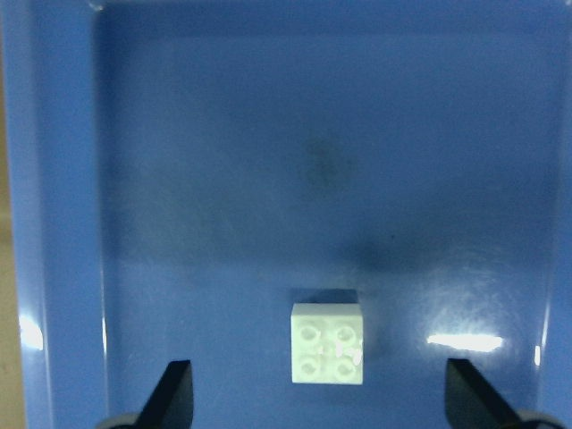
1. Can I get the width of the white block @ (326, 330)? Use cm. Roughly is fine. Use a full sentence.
The white block @ (326, 330) measures 3 cm across.
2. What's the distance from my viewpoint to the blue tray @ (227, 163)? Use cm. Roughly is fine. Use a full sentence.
The range from the camera to the blue tray @ (227, 163) is 22 cm.
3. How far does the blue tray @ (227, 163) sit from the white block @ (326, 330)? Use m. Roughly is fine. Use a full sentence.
As the crow flies, the white block @ (326, 330) to the blue tray @ (227, 163) is 0.10 m.
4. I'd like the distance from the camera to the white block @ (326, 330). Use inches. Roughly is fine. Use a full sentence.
In camera coordinates, the white block @ (326, 330) has a depth of 8 in.
